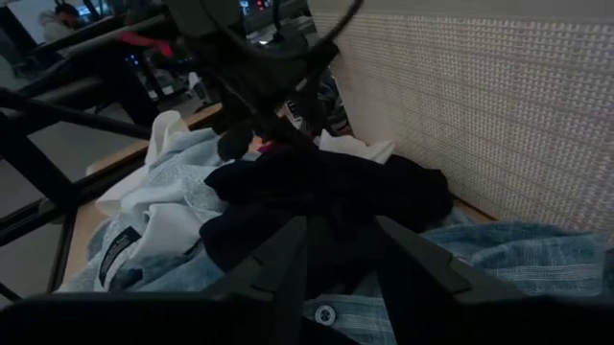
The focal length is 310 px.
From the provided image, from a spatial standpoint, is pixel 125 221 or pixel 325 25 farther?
pixel 325 25

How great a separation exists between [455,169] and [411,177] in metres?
0.063

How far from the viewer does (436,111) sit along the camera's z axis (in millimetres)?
292

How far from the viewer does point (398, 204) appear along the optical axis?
24.4 centimetres

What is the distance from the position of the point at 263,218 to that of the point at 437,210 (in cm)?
14.8

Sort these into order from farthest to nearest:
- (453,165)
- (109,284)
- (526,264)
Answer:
(453,165)
(109,284)
(526,264)

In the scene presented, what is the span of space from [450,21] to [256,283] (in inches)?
9.13

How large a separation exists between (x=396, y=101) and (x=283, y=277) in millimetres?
309

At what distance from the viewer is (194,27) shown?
283mm

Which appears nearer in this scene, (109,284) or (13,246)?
(109,284)

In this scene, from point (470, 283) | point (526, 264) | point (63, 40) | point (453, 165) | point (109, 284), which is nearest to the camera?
point (470, 283)

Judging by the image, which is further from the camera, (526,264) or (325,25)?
(325,25)

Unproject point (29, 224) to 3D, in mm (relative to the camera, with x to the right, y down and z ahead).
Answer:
(-521, 94, 571)

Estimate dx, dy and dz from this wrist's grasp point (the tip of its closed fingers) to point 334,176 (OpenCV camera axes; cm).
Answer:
(0.9, -1.6, 13.7)

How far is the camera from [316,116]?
40.5 cm

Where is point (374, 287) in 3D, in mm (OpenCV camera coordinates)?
(43, 76, 207)

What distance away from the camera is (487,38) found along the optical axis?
203 mm

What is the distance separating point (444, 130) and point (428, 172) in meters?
0.042

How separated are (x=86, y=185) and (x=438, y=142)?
0.657 meters

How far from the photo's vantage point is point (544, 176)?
0.750 feet

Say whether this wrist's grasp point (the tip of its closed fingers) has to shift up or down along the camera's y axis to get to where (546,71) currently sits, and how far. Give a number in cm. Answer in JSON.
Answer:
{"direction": "up", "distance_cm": 8.0}

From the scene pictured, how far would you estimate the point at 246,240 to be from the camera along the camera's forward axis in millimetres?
202

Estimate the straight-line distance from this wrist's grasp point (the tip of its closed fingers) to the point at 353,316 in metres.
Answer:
0.106

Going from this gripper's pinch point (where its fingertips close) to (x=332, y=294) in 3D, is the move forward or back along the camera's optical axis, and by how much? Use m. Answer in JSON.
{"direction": "forward", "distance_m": 0.090}

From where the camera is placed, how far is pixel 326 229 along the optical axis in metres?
0.209

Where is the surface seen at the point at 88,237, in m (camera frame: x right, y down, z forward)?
(-0.362, 0.103, 0.504)

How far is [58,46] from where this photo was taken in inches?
34.67
